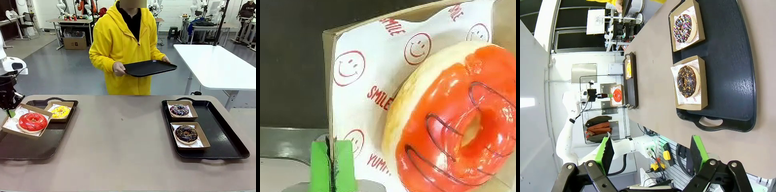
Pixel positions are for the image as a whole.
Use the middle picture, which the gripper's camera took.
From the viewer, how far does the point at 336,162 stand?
12.7 centimetres

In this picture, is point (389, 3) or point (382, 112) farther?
point (389, 3)

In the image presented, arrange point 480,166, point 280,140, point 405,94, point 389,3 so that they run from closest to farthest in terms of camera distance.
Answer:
point 405,94 < point 480,166 < point 389,3 < point 280,140

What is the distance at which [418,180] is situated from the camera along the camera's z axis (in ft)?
0.58

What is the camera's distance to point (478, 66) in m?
0.17

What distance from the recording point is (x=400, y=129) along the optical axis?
160mm

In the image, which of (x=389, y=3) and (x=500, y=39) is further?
(x=389, y=3)

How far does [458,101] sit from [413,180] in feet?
0.15

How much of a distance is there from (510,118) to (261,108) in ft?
0.74

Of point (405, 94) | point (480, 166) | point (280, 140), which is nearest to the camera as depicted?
point (405, 94)

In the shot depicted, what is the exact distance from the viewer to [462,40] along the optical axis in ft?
0.58

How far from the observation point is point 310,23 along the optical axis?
0.28 meters

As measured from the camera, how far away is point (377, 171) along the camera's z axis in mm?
177

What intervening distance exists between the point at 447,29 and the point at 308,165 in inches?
8.19

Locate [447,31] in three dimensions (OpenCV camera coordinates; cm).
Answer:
(2.9, -3.1, 16.9)

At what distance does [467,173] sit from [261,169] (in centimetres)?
23.5

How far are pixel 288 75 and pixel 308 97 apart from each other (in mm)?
27

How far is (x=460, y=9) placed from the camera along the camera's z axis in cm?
16.8

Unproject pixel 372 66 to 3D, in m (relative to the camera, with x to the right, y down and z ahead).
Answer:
(-0.007, -0.012, 0.151)

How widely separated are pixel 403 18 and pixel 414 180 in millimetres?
81

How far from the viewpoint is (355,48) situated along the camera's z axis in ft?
0.47

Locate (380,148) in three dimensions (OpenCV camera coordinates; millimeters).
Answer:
(-3, 26, 174)
